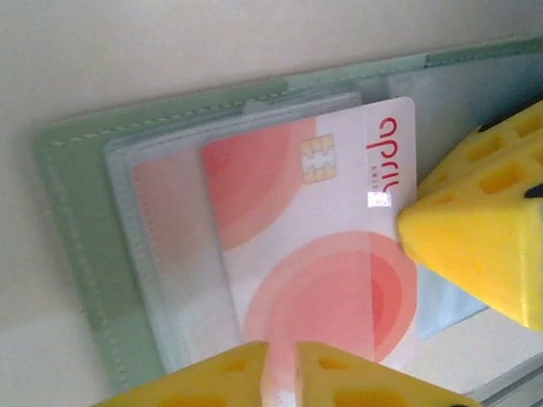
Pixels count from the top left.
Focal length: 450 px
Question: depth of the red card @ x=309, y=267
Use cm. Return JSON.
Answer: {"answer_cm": 12.5}

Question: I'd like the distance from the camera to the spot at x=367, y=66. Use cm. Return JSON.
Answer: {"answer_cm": 11.8}

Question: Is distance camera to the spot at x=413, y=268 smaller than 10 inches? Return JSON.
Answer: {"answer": true}

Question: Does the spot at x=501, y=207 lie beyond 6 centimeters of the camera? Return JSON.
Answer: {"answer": true}

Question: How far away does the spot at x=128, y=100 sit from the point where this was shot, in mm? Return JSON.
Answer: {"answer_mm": 95}

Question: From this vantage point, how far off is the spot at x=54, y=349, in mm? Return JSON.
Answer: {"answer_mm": 109}

